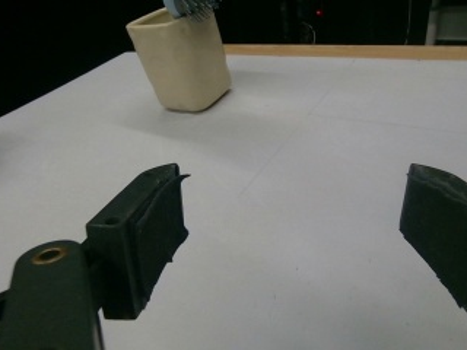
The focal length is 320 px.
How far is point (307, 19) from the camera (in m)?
1.867
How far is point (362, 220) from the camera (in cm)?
22.0
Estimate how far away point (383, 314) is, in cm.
17.0
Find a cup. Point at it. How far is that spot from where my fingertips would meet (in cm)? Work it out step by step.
Where the fingertips would meet: pixel (291, 193), depth ≈ 11.2 cm
Cup: pixel (180, 60), depth ≈ 34.6 cm
Ahead = object depth - fingertip depth = 34.6 - 11.2 = 23.4 cm
Right of the fingertips ≈ -10.3 cm
Down from the fingertips ≈ -13.2 cm
Distance = √(ahead² + right² + down²) = √(23.4² + (-10.3)² + (-13.2)²) = 28.8 cm
